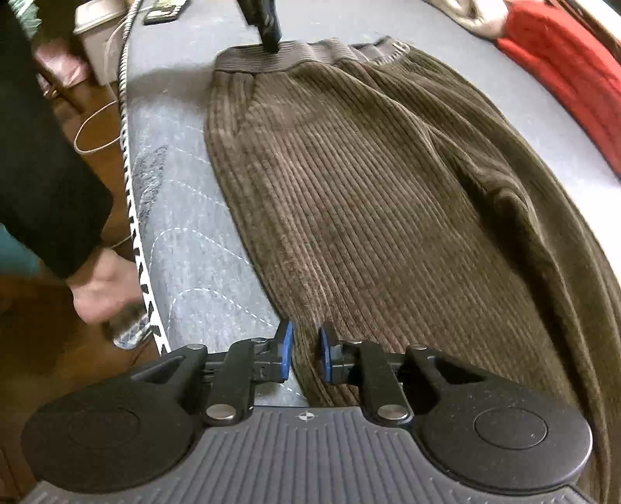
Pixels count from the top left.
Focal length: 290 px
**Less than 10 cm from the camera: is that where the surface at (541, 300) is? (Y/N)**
N.

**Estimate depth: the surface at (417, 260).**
Approx. 20.4 cm.

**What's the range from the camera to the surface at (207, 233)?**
Approx. 20.0 cm.

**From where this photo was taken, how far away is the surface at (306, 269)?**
Approx. 19.1 cm.

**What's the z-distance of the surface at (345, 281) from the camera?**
Approx. 19.2 cm.

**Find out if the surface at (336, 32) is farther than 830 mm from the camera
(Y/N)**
N.

